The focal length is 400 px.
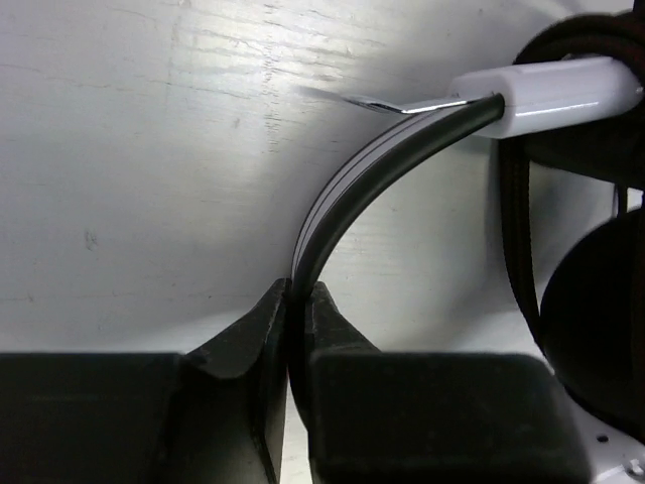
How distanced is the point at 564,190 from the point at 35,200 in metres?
0.22

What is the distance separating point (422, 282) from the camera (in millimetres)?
183

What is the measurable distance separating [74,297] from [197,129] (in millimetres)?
67

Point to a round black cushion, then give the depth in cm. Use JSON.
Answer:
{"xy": [595, 303], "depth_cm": 16.3}

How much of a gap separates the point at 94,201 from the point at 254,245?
0.05 meters

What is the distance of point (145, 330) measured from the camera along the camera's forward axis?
0.14 meters

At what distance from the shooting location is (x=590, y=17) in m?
0.13

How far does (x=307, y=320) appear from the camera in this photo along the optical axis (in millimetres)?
105

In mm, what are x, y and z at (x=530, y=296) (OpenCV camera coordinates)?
(108, 26, 197)

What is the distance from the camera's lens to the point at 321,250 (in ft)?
0.40

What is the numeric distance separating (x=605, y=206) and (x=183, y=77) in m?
0.22

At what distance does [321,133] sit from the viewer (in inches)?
5.28

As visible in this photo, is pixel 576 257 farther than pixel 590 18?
Yes

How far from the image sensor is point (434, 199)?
0.17 m

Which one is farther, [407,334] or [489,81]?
[407,334]

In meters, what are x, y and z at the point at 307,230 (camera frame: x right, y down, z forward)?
(-0.002, -0.005, 0.138)

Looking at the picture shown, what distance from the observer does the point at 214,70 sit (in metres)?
0.11

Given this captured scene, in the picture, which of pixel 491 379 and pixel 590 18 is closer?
pixel 491 379
